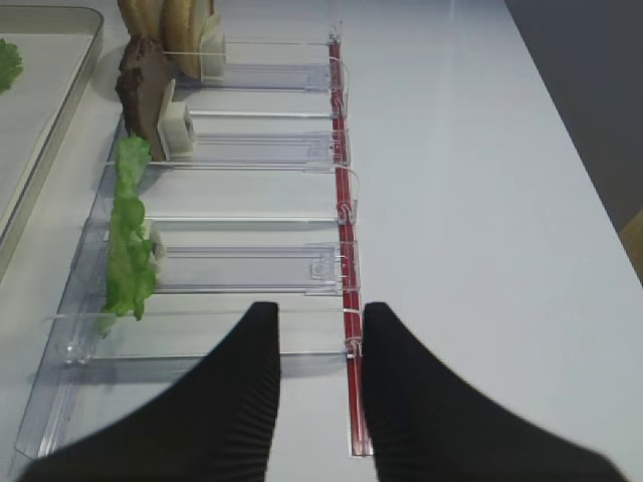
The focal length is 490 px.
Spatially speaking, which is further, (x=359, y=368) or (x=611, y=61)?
(x=611, y=61)

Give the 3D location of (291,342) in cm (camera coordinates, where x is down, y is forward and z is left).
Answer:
(7.3, 30.7, 2.0)

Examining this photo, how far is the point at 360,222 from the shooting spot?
0.369 metres

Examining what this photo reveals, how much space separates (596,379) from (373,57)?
35.0 centimetres

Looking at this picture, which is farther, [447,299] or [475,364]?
[447,299]

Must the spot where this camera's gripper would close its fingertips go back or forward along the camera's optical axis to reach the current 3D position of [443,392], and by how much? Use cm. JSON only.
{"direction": "back", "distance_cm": 4.5}

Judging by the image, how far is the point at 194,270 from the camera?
13.21 inches

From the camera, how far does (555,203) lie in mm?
390

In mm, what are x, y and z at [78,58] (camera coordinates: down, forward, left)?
(-159, 470, 233)

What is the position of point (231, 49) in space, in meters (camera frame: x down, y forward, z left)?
(-0.177, 0.496, 0.093)

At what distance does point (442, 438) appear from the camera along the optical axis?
0.062 metres

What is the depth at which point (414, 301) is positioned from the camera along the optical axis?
32.9 centimetres

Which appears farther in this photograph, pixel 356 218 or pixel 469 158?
pixel 469 158

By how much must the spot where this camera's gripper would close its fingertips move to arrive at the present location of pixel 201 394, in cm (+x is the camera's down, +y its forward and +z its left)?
(0.1, -4.6, 1.9)

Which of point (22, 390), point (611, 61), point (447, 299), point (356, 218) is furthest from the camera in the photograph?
point (611, 61)

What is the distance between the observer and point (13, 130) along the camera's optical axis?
0.407 metres

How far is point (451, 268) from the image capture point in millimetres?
347

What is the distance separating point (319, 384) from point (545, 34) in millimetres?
516

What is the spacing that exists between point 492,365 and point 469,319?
32 mm

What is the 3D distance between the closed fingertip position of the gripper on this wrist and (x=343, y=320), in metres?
0.199

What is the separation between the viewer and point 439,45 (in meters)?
0.518

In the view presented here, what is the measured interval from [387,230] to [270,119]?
0.152 m

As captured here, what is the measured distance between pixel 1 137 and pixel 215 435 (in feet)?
1.413

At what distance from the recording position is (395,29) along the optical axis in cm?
53.4

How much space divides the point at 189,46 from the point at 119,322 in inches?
8.92

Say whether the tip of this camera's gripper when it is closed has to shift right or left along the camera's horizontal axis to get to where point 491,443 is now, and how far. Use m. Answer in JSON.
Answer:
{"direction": "right", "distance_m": 0.021}

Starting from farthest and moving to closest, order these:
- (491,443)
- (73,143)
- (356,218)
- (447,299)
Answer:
(73,143) → (356,218) → (447,299) → (491,443)
